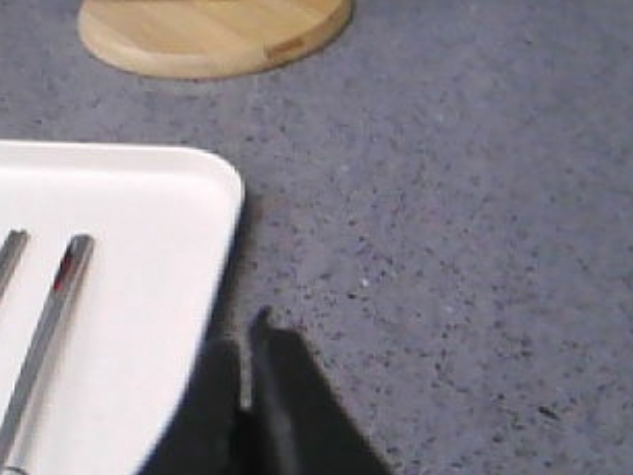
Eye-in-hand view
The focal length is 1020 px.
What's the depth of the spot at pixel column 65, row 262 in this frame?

~384 millimetres

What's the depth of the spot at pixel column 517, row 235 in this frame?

~398 millimetres

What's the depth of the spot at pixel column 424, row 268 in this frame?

~384 millimetres

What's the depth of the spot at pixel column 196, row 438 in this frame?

~91 millimetres

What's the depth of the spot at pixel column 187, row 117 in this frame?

~470 millimetres

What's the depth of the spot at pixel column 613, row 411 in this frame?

~331 millimetres

